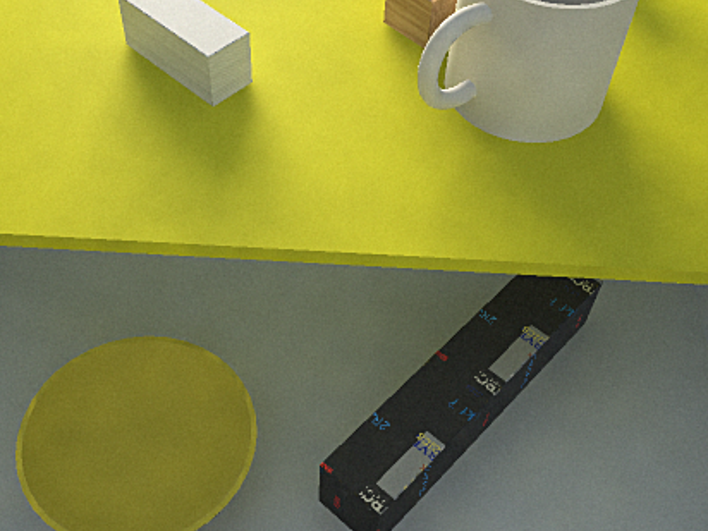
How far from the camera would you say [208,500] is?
1.517 feet

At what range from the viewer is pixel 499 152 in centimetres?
47.1

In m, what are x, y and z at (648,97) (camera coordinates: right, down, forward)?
(0.161, -0.092, 0.503)

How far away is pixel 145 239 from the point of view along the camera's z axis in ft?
1.39

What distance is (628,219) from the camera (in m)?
0.45

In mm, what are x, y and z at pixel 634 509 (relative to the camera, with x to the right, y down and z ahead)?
(149, 130, 484)

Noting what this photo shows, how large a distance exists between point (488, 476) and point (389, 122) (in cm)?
19.7

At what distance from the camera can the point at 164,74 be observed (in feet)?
1.63

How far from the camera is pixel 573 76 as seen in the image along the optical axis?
17.50 inches

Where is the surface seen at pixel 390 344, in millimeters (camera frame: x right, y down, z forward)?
(22, 47, 542)

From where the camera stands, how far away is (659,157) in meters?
0.47

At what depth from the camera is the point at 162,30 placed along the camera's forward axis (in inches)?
18.65

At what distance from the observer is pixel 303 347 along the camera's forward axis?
538 millimetres
